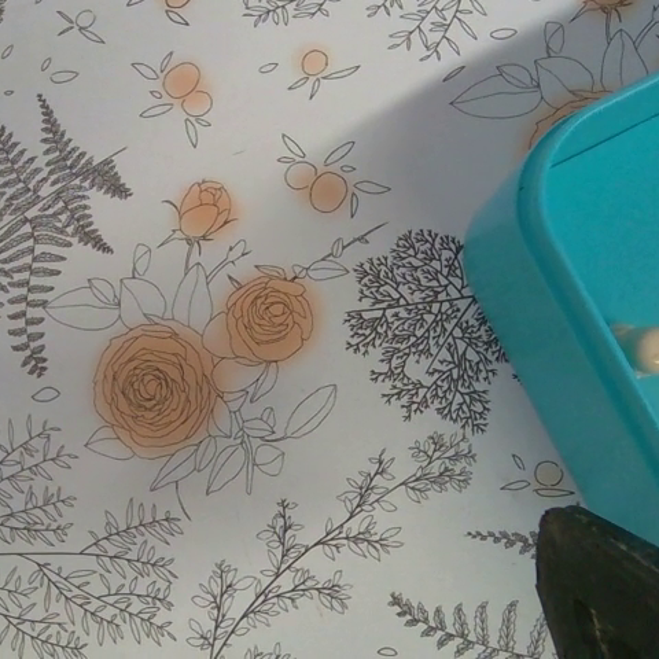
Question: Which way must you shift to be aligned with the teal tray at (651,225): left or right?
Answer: Right.

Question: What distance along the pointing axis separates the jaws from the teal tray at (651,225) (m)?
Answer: Something like 0.092 m.

